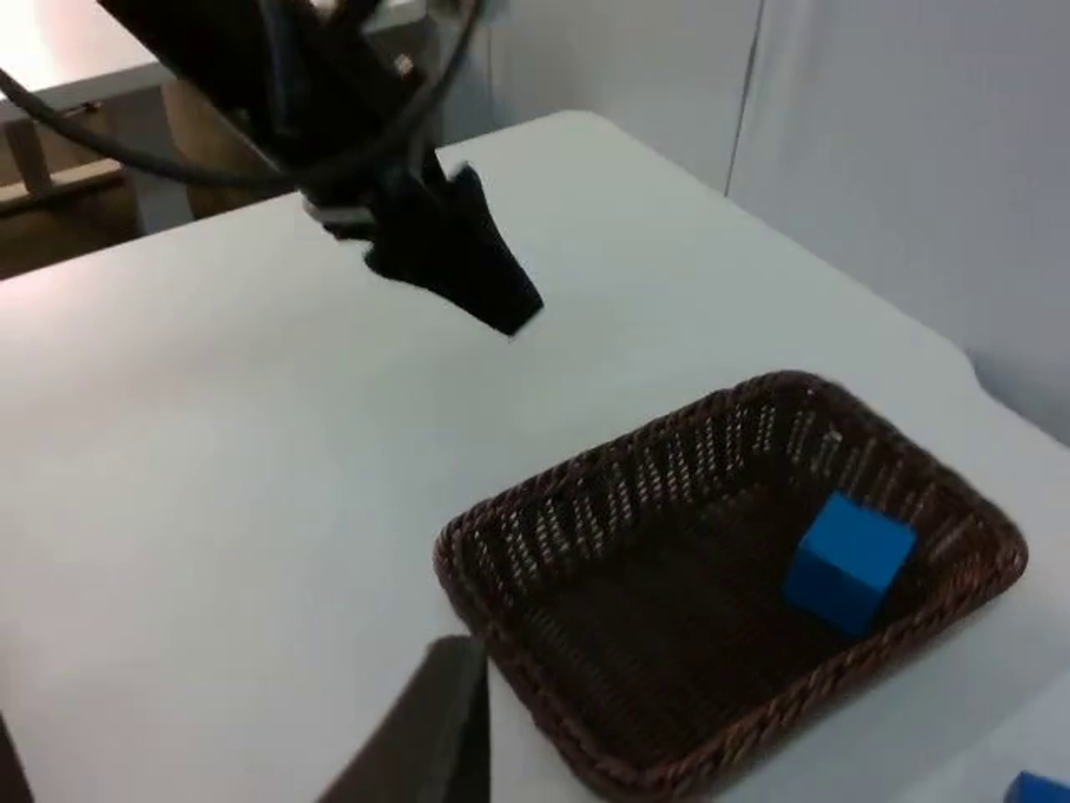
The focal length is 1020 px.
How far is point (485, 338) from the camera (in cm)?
77.4
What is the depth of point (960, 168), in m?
0.729
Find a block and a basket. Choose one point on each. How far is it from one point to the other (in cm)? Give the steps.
Block: at (853, 552), depth ≈ 55.7 cm
Basket: at (619, 577), depth ≈ 60.6 cm
Difference in the image plane ≈ 12.5 cm
Depth difference = 60.6 − 55.7 = 4.9 cm
Straight-line distance = √(difference in the image plane² + depth difference²) = √(12.5² + 4.9²) = 13.4 cm
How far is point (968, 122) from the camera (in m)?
0.710
